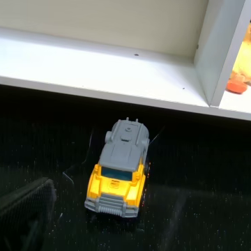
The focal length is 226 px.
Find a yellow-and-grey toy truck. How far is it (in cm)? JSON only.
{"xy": [118, 175], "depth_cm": 24.2}
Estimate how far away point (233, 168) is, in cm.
34.3
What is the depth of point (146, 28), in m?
0.436
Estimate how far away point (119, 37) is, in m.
0.446
